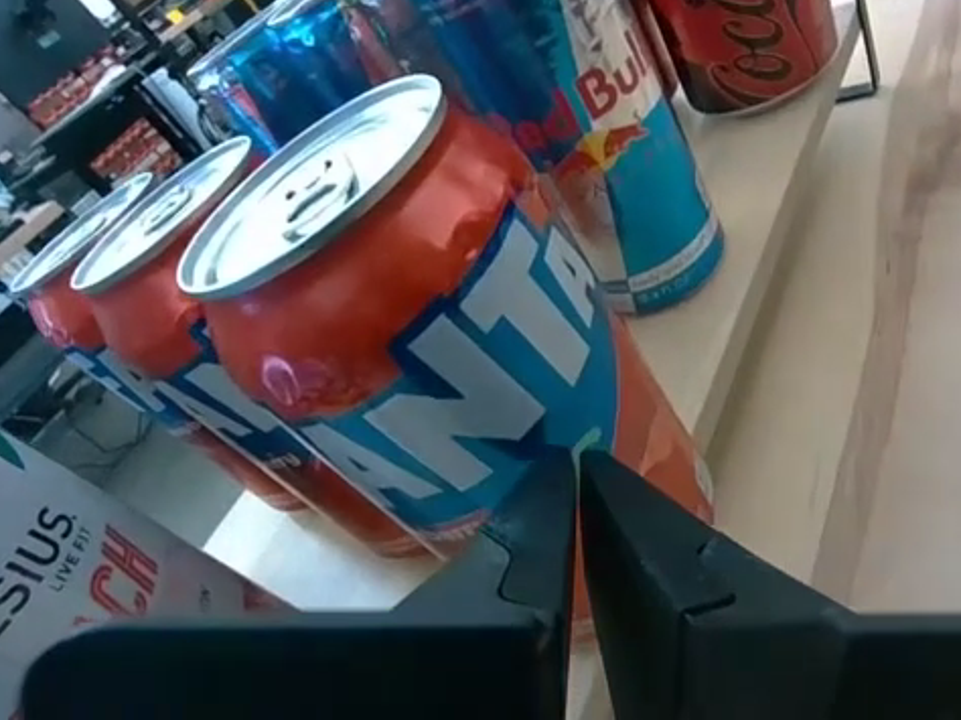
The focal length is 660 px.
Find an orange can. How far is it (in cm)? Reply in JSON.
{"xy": [414, 325], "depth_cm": 9.4}
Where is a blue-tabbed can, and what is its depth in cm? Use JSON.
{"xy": [548, 63], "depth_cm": 17.2}
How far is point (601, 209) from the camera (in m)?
0.201
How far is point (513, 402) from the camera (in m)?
0.106
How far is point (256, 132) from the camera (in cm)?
24.7
